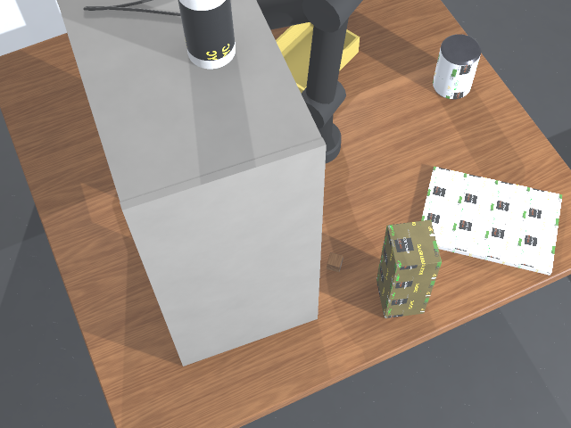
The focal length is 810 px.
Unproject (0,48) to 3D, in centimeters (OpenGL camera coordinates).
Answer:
(-62.4, 36.2, -176.5)

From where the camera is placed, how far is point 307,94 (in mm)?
1368

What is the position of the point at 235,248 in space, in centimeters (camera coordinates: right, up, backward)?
(-6.5, -4.4, -103.5)

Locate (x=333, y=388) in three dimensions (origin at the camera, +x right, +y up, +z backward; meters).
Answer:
(0.113, -0.413, -1.919)

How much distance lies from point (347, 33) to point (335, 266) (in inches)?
19.80

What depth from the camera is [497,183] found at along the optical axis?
1467 mm

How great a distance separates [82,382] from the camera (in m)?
1.94

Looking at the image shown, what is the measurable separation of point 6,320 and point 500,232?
49.23 inches

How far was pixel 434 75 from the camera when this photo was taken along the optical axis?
156.4 cm

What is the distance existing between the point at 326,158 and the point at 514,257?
374 millimetres

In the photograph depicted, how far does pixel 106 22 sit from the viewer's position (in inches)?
39.36

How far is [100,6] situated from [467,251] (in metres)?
0.75

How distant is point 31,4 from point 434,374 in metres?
1.24

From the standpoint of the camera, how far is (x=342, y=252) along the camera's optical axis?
141.6 centimetres

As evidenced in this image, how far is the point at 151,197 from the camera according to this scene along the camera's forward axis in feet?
2.87

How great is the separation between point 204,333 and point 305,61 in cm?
64.4

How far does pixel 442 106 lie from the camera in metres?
1.57

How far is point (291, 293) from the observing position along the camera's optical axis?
122.6 cm
